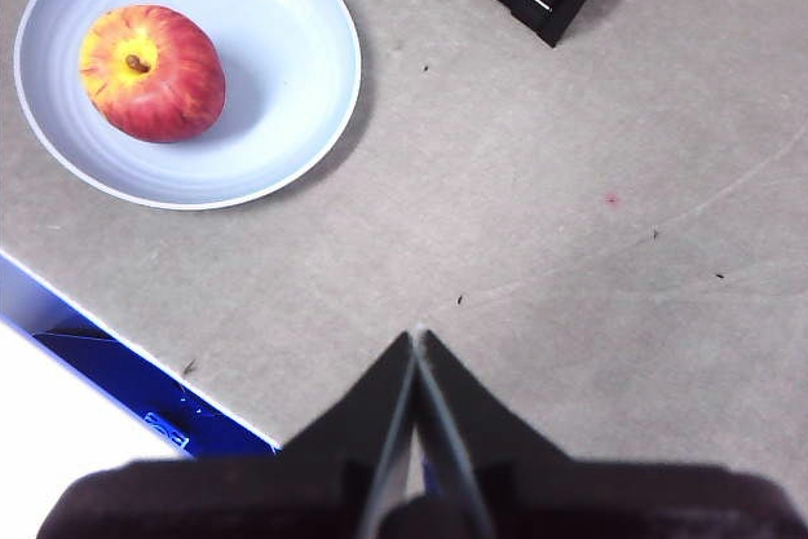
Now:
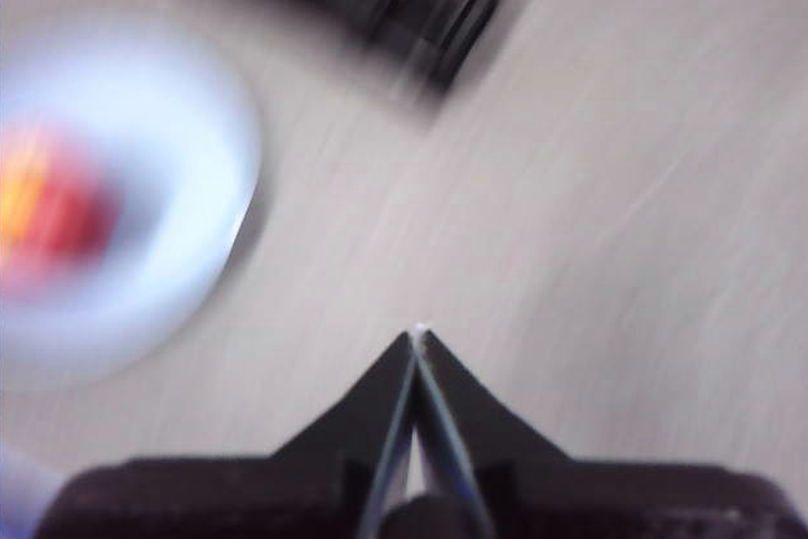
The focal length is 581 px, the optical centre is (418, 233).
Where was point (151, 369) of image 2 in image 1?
[245, 249]
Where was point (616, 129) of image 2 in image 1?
[742, 89]
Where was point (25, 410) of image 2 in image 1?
[122, 266]
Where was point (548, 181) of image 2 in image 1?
[662, 131]
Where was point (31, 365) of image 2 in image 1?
[132, 224]
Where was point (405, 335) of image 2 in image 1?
on the gripper
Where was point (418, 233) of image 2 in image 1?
[519, 162]
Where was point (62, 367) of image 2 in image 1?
[161, 232]
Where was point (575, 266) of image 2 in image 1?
[675, 224]
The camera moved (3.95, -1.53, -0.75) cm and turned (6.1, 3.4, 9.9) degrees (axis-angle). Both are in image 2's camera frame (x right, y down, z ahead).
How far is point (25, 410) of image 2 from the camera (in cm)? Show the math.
Match in image 1: (122, 266)
Lens distortion: small
Corrected for the turn = (122, 266) rotated by (-6.1, -3.4, -9.9) degrees = (88, 387)
Shift in x = 88 − 25 = 63 px
Pixels from centre = 88 − 418 = -330 px
Depth = (focal length × move right − pixels from centre × move ahead) / shift = (581 × 3.95 − (-330) × (-0.75)) / 63 = (2294.95 − 247.5) / 63 = 2047.45 / 63 = 32.5 cm
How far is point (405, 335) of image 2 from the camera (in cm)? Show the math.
Match in image 1: it moves with the camera, so can't triangulate
Depth ≈ 12.7 cm
